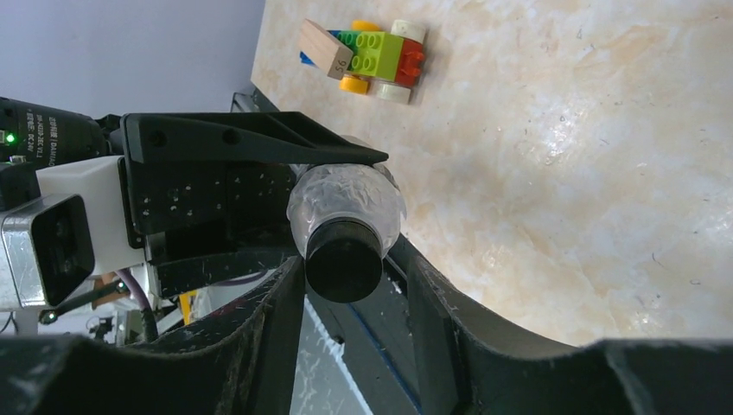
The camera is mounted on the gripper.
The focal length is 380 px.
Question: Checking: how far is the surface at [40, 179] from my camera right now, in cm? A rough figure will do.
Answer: 16

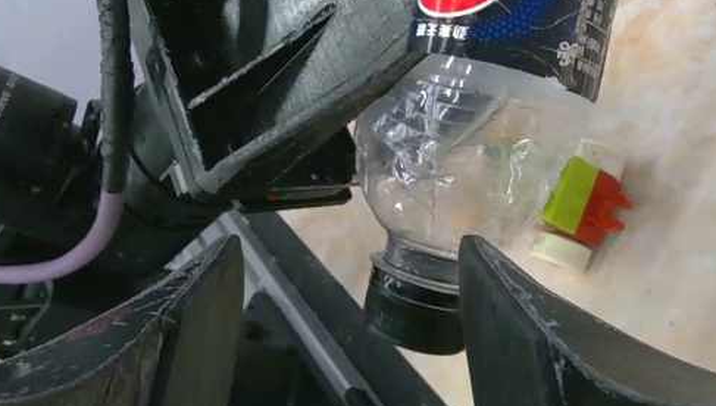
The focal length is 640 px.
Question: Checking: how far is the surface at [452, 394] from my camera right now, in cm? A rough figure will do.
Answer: 35

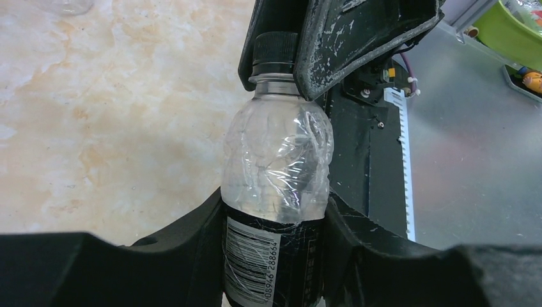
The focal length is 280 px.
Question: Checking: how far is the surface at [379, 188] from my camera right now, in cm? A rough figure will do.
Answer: 33

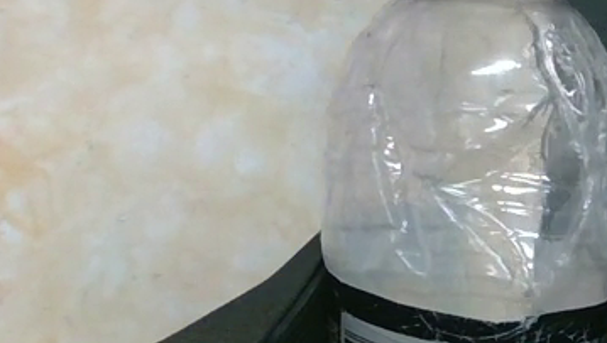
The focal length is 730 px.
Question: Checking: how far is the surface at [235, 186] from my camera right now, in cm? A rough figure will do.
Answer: 25

